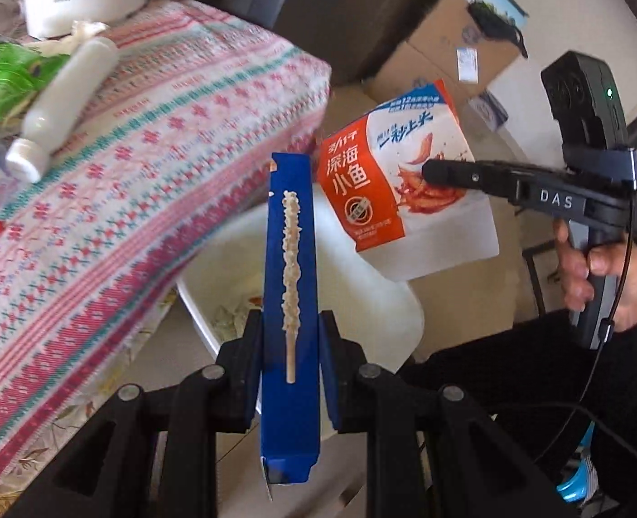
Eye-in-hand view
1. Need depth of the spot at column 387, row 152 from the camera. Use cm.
19.0 cm.
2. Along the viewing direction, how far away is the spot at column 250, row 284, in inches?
12.7 in.
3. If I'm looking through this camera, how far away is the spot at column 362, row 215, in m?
0.217 m.
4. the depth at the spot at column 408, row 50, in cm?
76.0 cm.
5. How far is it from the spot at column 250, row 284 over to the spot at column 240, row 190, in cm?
13.3 cm.
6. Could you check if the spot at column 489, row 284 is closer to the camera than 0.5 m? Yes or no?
No.
